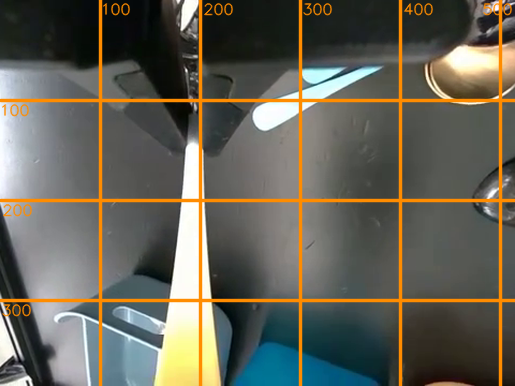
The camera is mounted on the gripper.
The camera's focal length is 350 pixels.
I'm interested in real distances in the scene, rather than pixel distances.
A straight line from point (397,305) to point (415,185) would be 10 centimetres long.
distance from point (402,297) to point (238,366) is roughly 18 centimetres
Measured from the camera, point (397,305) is 27 centimetres away.
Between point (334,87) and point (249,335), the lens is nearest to point (334,87).
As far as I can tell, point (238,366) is 34 centimetres from the camera.
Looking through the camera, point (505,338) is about 25 centimetres away.
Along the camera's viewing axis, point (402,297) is 26 centimetres out.
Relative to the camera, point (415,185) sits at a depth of 23 centimetres.
